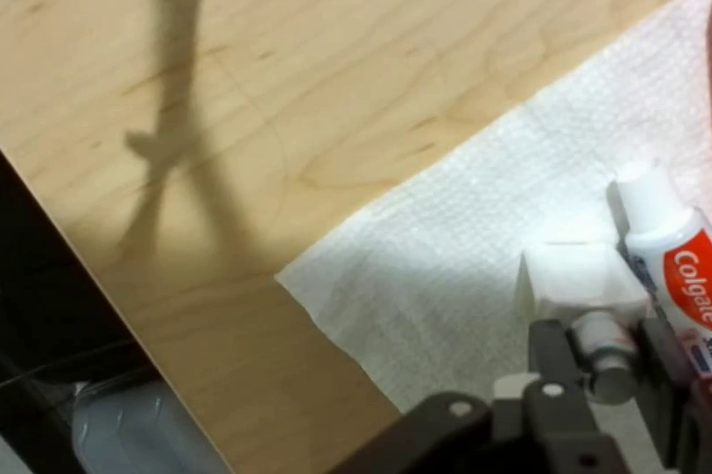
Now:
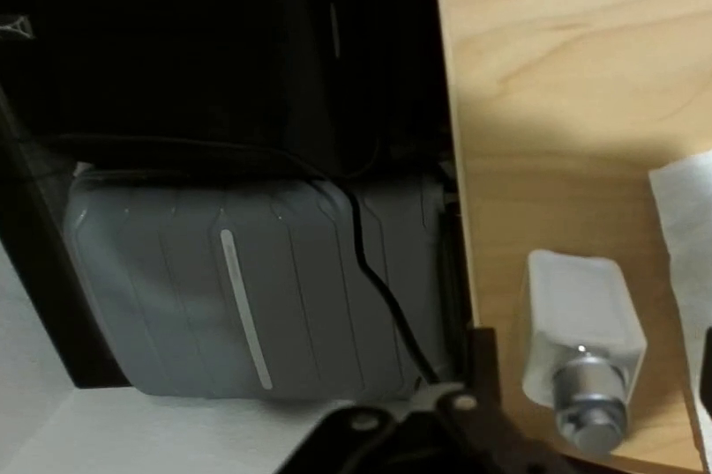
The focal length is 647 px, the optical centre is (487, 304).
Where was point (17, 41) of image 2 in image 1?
out of view
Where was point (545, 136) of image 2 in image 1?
[180, 275]
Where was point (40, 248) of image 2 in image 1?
[69, 469]
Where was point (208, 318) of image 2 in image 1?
out of view
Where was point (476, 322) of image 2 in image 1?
[218, 451]
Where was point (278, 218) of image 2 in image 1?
hidden
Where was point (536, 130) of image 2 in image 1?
[170, 274]
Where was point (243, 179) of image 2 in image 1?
hidden
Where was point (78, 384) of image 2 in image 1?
out of view
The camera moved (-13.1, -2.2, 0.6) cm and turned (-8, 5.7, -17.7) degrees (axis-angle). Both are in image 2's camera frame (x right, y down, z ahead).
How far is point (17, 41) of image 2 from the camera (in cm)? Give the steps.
Match in image 1: out of view, so can't triangulate
Depth by eye: about 71.8 cm
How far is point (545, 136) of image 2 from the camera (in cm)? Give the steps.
Match in image 1: (180, 275)
Lens distortion: small
With the camera's turn undone = (180, 275) rotated by (8, -5.7, 17.7) degrees = (128, 70)
Shift in x = 128 - 545 = -417 px
Pixels from centre = 128 - 487 = -359 px
Depth = (focal length * move right - pixels from centre * move ahead) / shift = (647 * (-13.1) - (-359) * 0.6) / (-417) = (-8475.7 - (-215.4)) / (-417) = -8260.3 / (-417) = 19.8 cm
